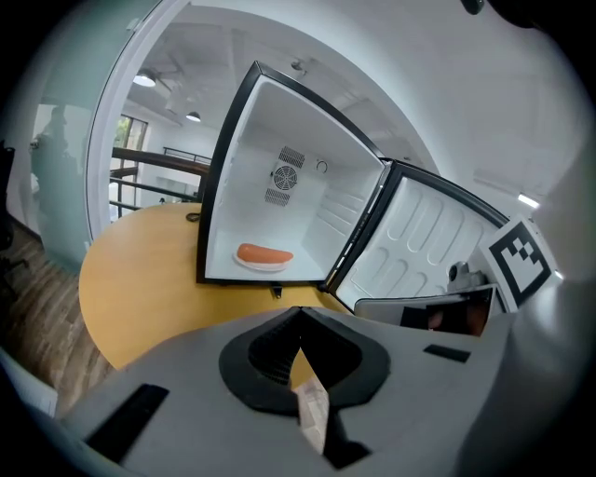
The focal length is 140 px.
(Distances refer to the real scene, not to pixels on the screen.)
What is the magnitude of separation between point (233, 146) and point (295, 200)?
1.100ft

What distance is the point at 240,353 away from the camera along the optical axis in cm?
5.0

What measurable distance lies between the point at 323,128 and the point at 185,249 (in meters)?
0.531

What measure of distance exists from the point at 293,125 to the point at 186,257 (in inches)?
19.09

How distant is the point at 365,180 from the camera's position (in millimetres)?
383

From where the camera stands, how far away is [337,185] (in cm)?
48.1

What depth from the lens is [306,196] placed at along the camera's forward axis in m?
0.525

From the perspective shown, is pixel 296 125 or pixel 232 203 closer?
pixel 296 125

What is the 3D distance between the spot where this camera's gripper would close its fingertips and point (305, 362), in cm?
25.4

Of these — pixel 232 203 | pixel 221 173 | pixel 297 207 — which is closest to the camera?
pixel 221 173

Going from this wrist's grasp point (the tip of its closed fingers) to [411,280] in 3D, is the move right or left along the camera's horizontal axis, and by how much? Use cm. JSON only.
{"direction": "right", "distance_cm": 27.7}

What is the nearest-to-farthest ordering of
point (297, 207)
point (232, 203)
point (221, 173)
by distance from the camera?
point (221, 173) → point (232, 203) → point (297, 207)

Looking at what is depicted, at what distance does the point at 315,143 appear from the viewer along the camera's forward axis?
0.389 m

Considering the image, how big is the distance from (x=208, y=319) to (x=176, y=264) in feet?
0.647

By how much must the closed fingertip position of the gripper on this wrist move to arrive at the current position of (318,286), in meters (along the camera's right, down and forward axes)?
(0.062, 0.123, 0.375)

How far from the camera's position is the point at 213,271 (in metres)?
0.299

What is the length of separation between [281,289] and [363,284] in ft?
0.790

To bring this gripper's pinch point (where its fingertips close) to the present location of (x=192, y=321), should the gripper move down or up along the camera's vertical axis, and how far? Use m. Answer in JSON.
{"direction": "down", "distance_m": 0.119}

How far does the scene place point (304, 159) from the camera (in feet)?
1.478

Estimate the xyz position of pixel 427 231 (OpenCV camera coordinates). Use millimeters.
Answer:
(312, -14, 269)

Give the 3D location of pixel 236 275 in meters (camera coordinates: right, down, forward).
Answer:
(-0.154, 0.094, 0.325)

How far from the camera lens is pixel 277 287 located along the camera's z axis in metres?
0.389

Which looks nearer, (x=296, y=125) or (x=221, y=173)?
(x=221, y=173)

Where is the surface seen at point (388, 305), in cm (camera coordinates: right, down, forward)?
(9.1, 6.9, 12.0)

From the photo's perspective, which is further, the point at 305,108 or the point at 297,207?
the point at 297,207

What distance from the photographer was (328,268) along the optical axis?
1.552ft

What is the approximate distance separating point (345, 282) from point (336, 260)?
0.321 ft
